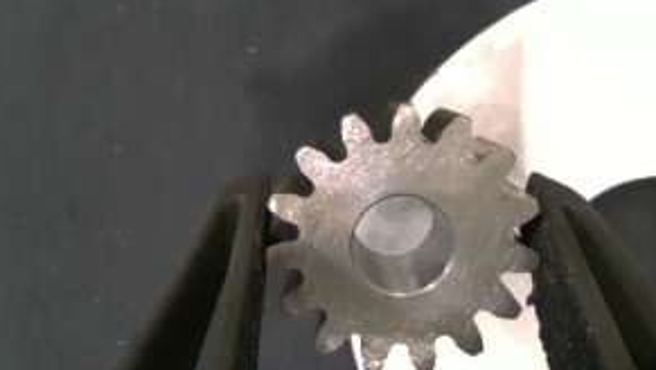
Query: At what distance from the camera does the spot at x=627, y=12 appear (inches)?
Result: It's roughly 6.1 inches from the lens.
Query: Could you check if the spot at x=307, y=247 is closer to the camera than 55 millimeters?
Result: no
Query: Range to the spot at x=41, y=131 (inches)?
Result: Close to 6.5 inches.
